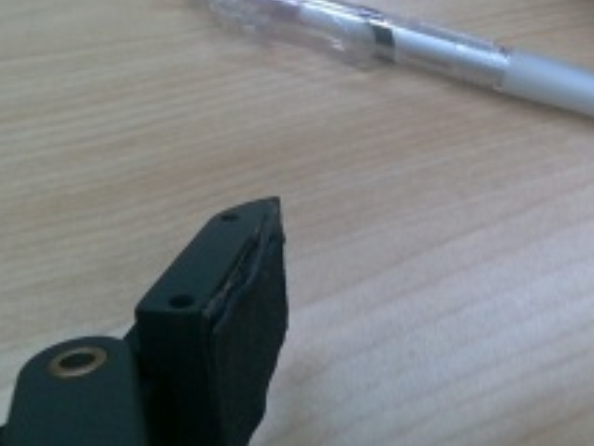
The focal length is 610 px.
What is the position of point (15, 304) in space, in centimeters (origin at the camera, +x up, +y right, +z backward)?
(-1.8, -6.0, -14.2)

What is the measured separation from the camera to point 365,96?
0.162m

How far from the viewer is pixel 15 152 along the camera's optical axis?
162 mm

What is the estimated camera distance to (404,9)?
17.7 centimetres

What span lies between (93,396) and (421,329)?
78 mm

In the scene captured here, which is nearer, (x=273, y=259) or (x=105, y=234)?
(x=273, y=259)

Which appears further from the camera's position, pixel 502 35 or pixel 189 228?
pixel 502 35

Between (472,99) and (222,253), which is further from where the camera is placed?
(472,99)

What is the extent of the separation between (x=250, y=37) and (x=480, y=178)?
7.7 centimetres

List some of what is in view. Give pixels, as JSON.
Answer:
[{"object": "clear-barrelled pen", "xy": [444, 49]}]

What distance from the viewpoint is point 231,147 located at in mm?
158

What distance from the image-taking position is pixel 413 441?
11.9 cm

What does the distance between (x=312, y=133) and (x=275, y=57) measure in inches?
1.11

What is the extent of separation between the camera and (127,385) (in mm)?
69

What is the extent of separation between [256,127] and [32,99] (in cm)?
5.9

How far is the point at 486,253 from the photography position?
0.137 meters

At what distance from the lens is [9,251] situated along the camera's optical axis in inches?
5.87

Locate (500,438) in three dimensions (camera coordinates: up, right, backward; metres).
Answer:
(-0.044, 0.041, -0.117)
